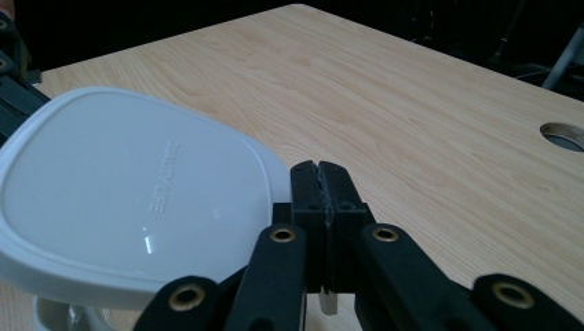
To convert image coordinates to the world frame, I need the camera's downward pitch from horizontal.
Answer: 44°
